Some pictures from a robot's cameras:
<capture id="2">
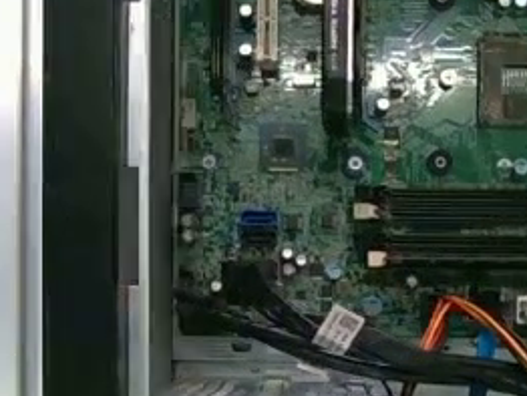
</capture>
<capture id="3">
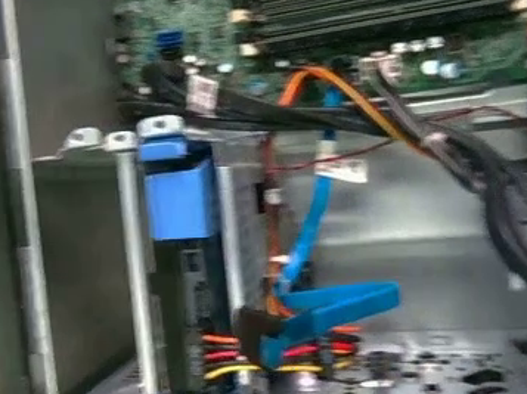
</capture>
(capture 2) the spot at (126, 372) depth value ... 21.5 cm.
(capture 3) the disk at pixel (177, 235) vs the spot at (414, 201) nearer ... The disk at pixel (177, 235).
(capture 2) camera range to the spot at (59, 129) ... 21.8 cm.
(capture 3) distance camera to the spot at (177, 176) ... 22.5 cm.
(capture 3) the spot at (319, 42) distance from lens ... 33.7 cm.
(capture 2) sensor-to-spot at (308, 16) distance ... 37.6 cm.
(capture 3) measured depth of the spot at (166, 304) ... 23.5 cm.
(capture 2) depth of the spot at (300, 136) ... 37.2 cm.
